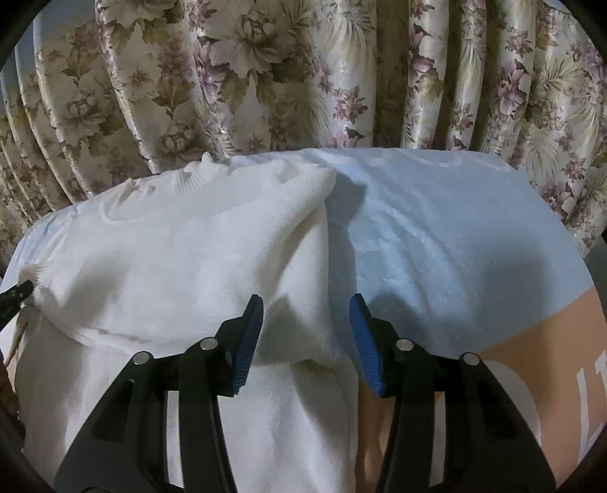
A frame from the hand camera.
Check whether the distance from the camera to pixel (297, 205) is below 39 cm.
yes
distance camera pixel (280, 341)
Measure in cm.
11.4
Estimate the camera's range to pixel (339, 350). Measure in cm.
10.7
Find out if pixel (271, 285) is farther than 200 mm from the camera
no
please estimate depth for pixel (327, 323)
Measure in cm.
11.5
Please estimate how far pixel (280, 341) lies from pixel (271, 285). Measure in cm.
3.6
